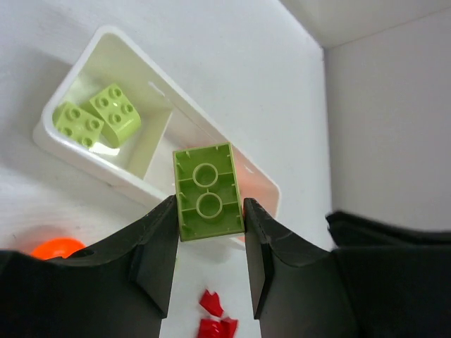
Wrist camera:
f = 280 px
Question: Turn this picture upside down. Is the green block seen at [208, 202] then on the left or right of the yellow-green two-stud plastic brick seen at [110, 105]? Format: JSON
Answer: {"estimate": "left"}

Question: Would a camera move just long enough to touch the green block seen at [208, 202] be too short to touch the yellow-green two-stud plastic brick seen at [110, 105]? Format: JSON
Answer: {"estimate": "yes"}

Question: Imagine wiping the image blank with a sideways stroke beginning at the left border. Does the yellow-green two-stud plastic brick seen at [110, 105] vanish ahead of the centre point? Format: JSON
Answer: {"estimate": "yes"}

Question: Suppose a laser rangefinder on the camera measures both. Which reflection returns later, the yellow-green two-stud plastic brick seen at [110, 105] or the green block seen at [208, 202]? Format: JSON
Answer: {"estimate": "the yellow-green two-stud plastic brick"}

